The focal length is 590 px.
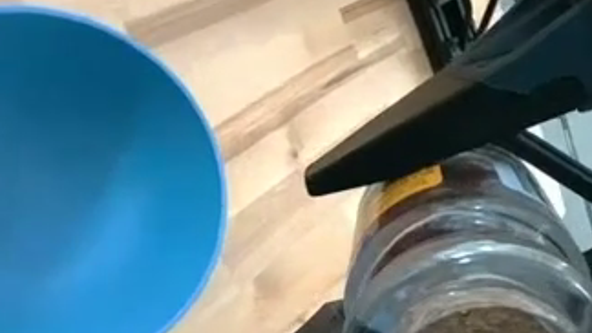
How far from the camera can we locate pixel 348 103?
49.0 cm

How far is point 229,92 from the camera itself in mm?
413

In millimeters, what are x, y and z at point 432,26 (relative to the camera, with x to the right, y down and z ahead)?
(130, -133, 563)

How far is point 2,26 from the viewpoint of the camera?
0.26 metres

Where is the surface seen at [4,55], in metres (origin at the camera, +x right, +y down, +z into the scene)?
(-0.121, -0.046, 0.280)

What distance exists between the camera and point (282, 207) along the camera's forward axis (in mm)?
429

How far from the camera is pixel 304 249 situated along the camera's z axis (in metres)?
0.44

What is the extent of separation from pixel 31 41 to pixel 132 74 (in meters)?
0.04

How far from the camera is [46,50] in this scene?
28.6 centimetres

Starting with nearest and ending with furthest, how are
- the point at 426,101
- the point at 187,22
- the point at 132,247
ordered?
the point at 426,101
the point at 132,247
the point at 187,22

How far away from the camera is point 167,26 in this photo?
0.39 meters

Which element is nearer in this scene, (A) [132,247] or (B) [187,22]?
(A) [132,247]

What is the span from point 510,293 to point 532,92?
0.04 metres

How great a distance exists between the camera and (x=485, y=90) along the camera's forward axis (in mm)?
98

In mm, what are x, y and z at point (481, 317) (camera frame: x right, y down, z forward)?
(22, 18, 67)

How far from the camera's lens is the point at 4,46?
0.27 m

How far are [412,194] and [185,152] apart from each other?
0.774ft

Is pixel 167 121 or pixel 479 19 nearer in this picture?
pixel 167 121

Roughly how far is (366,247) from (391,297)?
0.059 ft

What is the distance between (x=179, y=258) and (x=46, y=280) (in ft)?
0.20

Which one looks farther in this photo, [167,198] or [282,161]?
[282,161]

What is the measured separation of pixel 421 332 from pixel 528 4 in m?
0.09

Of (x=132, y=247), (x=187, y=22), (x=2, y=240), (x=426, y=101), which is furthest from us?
(x=187, y=22)
